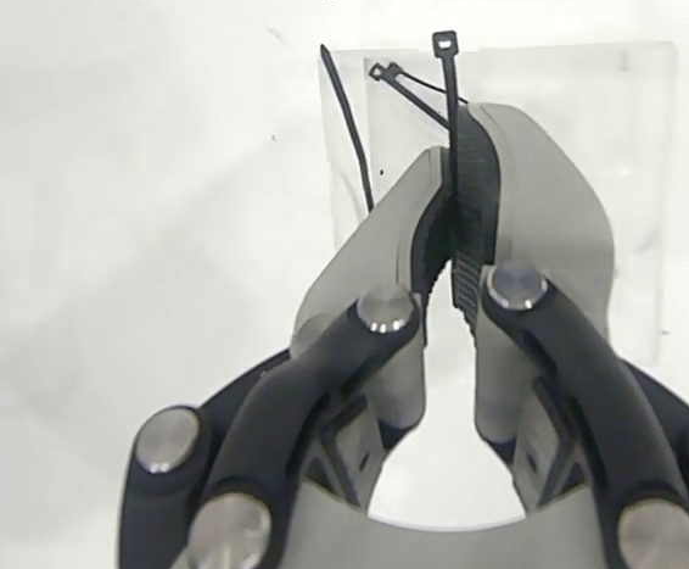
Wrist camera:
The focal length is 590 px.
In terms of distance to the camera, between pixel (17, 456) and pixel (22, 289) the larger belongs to pixel (17, 456).
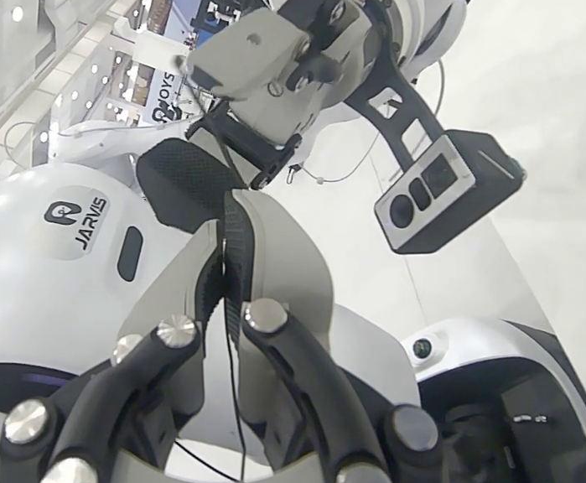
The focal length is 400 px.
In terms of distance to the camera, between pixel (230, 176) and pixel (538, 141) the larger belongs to pixel (538, 141).
